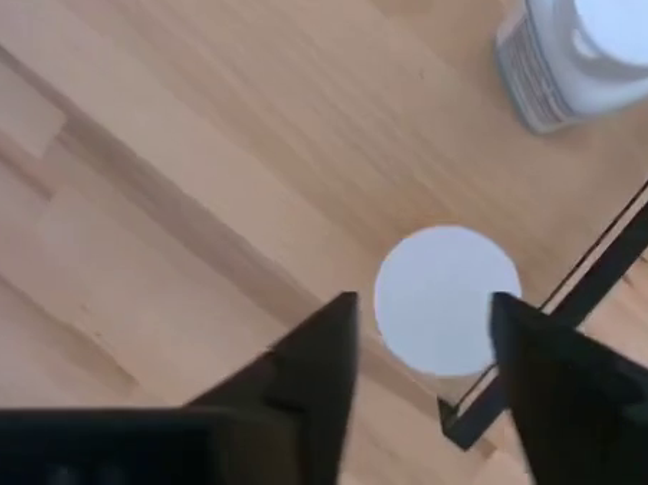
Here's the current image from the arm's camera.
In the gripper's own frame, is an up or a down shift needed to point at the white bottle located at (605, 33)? It's up.
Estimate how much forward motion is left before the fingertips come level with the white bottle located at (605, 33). Around 3.4 cm forward.
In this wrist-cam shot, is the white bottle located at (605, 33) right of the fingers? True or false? true
